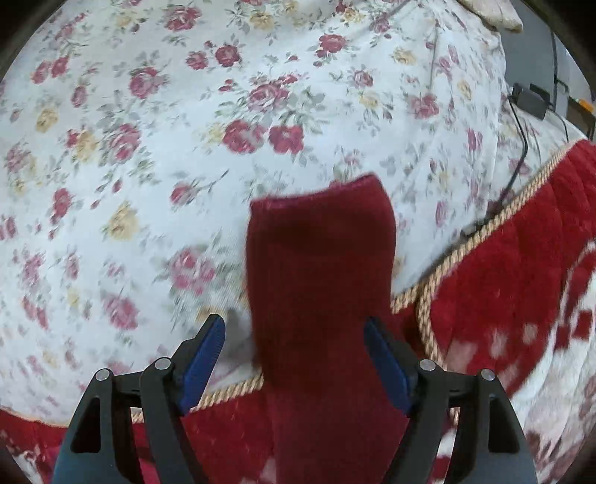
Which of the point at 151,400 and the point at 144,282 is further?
the point at 144,282

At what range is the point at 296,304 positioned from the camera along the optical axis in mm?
143

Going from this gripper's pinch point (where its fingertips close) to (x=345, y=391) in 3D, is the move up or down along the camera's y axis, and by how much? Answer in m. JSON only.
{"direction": "down", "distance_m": 0.064}

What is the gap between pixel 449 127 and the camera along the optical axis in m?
0.144

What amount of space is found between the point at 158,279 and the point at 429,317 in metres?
0.198

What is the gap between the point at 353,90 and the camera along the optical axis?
0.138 metres

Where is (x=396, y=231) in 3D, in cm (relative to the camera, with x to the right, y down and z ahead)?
(7.5, -1.8, 15.6)

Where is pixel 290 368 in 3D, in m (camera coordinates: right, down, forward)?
(-0.003, 0.081, 0.151)

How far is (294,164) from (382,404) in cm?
18.4

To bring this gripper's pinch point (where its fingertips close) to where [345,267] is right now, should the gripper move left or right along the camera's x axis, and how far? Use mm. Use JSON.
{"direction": "right", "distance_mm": 31}

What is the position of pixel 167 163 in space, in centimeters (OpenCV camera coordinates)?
(-8.6, -6.3, 12.8)

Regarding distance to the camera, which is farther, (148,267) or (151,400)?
(148,267)

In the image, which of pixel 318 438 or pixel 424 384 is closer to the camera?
pixel 424 384

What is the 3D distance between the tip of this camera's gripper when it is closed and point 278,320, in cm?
2.0

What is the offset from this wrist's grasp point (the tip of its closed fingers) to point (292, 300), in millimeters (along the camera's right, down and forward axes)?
(-2, -9, 13)

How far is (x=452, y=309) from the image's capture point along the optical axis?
0.140 m

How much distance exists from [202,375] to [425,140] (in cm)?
21.1

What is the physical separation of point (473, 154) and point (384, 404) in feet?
0.785

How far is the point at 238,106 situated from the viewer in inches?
5.22

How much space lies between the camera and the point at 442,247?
0.175 meters

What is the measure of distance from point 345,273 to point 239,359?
100 millimetres

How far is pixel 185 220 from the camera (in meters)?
0.131

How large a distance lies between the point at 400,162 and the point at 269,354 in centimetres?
16.8

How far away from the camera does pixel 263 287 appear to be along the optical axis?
5.58 inches

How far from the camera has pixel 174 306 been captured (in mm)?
136
